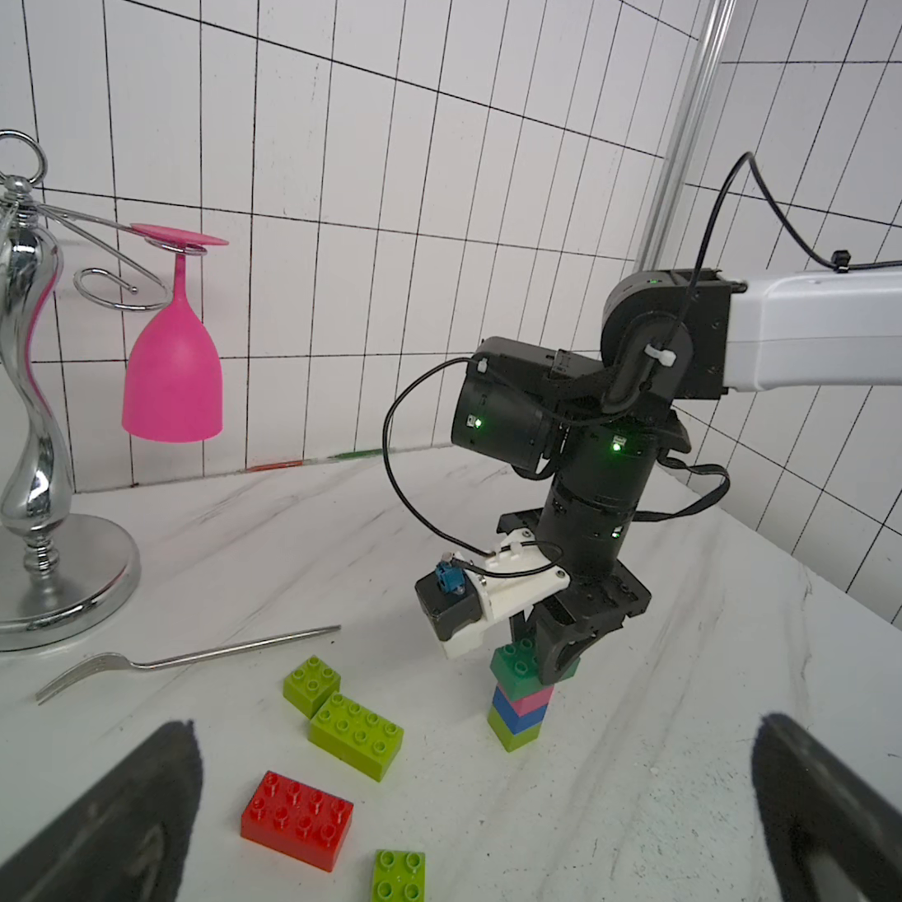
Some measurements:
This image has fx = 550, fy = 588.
Sideways, where's the spoon stem at 238,649 compared to the fingertips?
a: right 186 millimetres
b: left 186 millimetres
b
what's the forward distance to the spoon stem at 238,649 from the fingertips along the gripper's axis
a: 393 millimetres
b: 269 millimetres
c: 184 millimetres
d: 126 millimetres
b
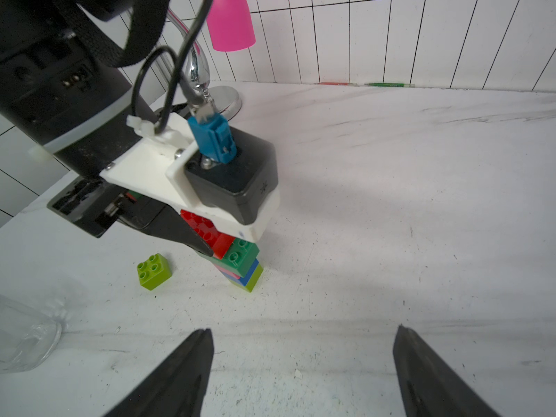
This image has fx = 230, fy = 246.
Sideways, where's the part-built lego spoon at 243,268 compared to the fingertips?
a: right 62 millimetres
b: left 62 millimetres
b
what's the forward distance to the part-built lego spoon at 243,268 from the fingertips along the gripper's axis
a: 718 millimetres
b: 227 millimetres
c: 403 millimetres
d: 127 millimetres
d
